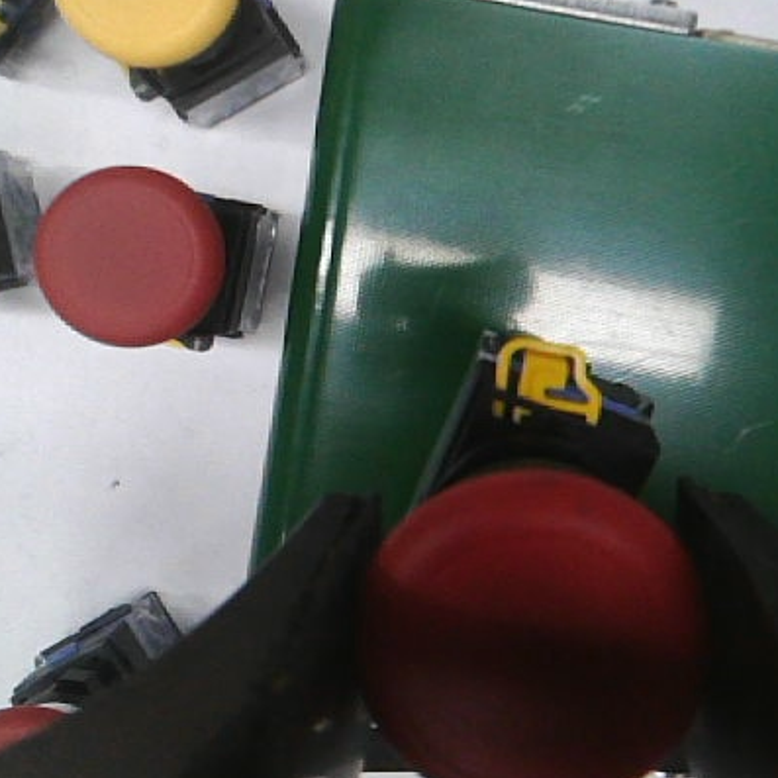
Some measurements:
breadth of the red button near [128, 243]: 4 cm
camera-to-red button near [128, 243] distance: 20 cm
